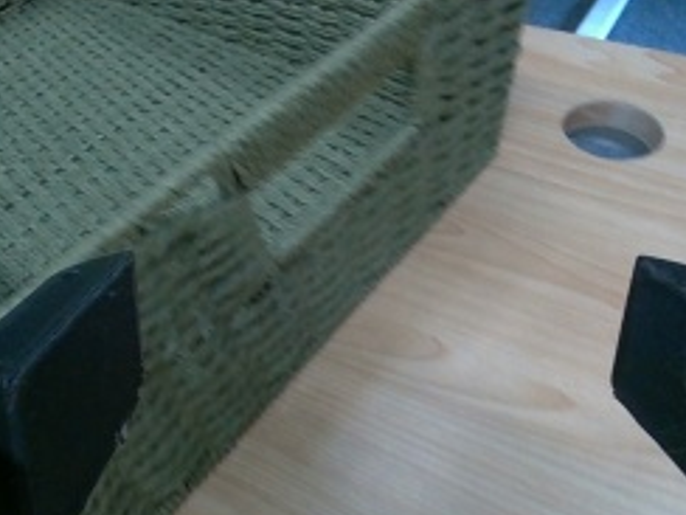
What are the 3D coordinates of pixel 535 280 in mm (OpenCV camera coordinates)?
(81, 10, 261)

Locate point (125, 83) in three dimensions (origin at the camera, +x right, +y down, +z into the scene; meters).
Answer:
(-0.138, -0.110, 0.380)

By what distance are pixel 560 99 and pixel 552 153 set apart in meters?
0.046

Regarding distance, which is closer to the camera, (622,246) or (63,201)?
(622,246)

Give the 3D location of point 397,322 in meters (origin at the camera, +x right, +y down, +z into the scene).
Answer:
(0.022, 0.027, 0.252)

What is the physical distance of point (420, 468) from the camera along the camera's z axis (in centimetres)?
21.3

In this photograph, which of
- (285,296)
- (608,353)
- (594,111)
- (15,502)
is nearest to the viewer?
(15,502)

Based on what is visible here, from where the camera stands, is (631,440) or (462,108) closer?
(631,440)

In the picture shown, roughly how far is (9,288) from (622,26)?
1601 mm

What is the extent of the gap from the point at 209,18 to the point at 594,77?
0.781 ft

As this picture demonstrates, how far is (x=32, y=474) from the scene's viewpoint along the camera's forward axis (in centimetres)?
6.3

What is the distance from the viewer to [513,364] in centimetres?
23.6

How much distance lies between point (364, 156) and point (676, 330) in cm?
24.5

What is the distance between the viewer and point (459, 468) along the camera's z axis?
212 millimetres

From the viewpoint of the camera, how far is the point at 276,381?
0.225m

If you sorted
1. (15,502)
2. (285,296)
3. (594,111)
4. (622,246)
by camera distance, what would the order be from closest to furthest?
(15,502)
(285,296)
(622,246)
(594,111)

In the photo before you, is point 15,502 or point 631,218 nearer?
point 15,502

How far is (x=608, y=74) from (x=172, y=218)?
11.68 inches

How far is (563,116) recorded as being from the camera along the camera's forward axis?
0.330 m

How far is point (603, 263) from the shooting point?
0.265 metres

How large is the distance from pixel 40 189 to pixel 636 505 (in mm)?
307

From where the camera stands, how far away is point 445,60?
222mm

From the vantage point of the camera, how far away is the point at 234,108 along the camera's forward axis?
35.5 cm
